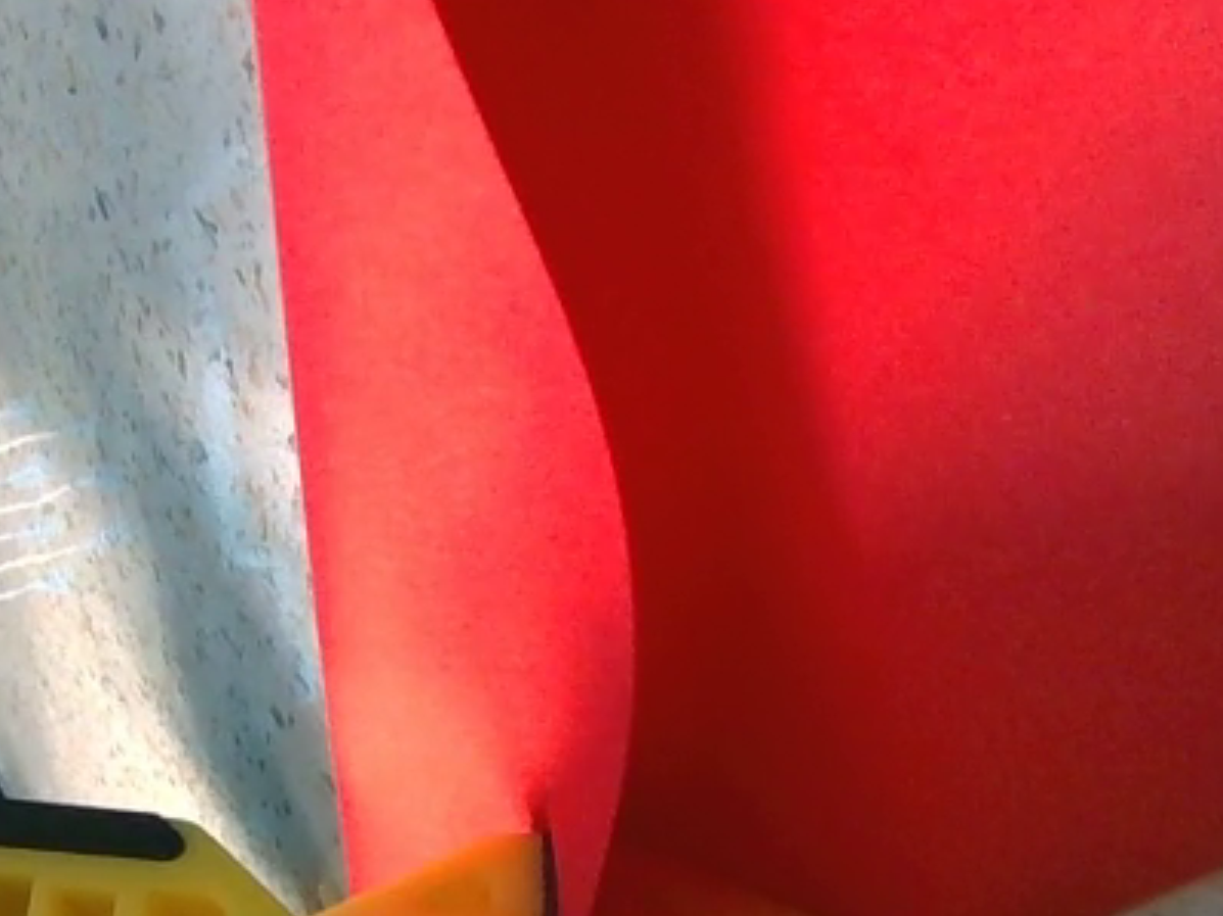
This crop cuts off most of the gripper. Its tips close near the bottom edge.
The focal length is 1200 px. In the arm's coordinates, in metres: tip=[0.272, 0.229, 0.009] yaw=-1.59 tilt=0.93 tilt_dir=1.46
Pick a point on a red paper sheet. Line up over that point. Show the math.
Red paper sheet: pixel (902, 182)
Spot straight below the gripper: (625, 871)
Offset right in the image ≈ 0.022 m
Offset up in the image ≈ 0.057 m
Image right, in the arm's axes = (cos(yaw), sin(yaw)) = (cos(-1.59), sin(-1.59)) = (-0.019, -1.000)
Image up, in the arm's axes = (-sin(yaw), cos(yaw)) = (1.000, -0.019)
Move = offset right · image right + offset up · image up = 0.022 · (-0.019, -1.000) + 0.057 · (1.000, -0.019) = (0.057, -0.023) m
Target = tip + move = (0.272, 0.229) + (0.057, -0.023) = (0.329, 0.206) m
Length of the move = √(0.057² + (-0.023)²) = 0.061 m
Lined up before the move (within 0.02 m)? 0.061 ≥ 0.02, so no
